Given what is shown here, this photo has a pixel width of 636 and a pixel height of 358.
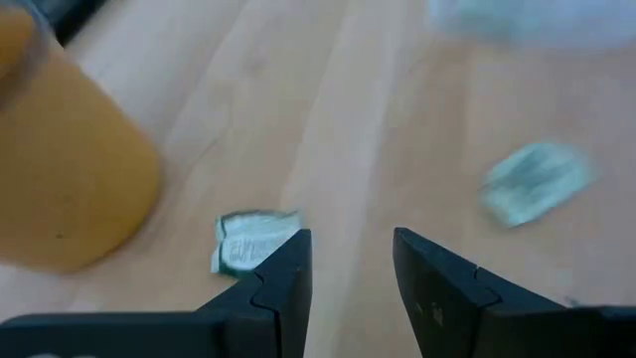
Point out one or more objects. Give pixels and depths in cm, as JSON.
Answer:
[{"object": "amber cup", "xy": [70, 169], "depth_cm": 13.6}, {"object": "crumpled green-and-white Stevia sachet", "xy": [248, 242], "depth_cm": 16.5}]

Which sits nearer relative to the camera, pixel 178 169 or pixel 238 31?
pixel 178 169

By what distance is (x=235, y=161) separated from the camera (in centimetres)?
19.5

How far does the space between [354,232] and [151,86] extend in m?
0.20

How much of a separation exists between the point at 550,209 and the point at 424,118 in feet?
0.26

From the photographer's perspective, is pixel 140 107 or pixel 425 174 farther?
pixel 140 107

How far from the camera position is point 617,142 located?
16.0cm

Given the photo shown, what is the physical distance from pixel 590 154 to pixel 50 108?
0.24 metres

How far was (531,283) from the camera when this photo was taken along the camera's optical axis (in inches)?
5.32

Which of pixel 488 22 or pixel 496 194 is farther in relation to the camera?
pixel 488 22

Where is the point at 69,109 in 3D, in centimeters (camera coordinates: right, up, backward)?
(-10.5, 3.0, -13.3)

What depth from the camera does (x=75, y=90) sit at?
137 millimetres

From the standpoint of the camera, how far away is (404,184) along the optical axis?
0.17 meters

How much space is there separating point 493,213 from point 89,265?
213 millimetres

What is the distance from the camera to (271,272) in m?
0.07

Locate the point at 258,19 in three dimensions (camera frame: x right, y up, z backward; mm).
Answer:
(-51, 135, -266)

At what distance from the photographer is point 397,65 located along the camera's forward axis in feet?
0.70

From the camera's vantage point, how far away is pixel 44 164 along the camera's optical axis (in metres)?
0.13
